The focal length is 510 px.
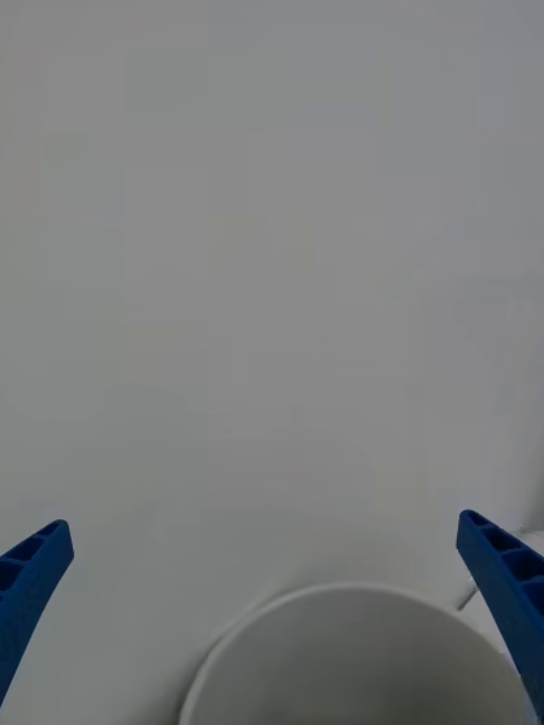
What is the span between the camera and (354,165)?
31.4cm

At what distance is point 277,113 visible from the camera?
268 mm

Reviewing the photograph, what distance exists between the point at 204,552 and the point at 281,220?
7.70 inches

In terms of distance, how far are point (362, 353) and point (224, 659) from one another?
0.224m

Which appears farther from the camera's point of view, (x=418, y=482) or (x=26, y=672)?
(x=418, y=482)

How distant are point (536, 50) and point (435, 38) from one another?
146 mm

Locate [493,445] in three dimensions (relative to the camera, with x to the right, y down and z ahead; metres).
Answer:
(0.234, 0.088, 0.536)

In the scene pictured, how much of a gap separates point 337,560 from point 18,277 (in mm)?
305

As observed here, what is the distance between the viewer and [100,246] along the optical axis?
22.1cm

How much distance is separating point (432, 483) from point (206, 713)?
268 millimetres

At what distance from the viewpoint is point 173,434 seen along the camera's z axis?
26.6cm

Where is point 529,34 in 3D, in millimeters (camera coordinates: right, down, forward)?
(202, -257, 411)

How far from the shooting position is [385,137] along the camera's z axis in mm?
327

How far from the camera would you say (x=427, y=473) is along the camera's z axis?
0.454 meters

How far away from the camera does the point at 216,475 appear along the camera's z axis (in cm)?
29.1

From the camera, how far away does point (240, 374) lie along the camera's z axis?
28.7 cm

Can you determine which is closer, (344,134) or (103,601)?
(103,601)

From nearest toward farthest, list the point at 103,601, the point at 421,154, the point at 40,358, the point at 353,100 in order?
the point at 40,358 → the point at 103,601 → the point at 353,100 → the point at 421,154

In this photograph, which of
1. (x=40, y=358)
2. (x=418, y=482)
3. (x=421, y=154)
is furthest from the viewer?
(x=418, y=482)

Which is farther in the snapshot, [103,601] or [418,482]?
[418,482]

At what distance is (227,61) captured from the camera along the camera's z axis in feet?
0.797

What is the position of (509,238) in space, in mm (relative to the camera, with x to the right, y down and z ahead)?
(213, -111, 463)

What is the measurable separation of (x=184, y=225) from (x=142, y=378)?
75 mm
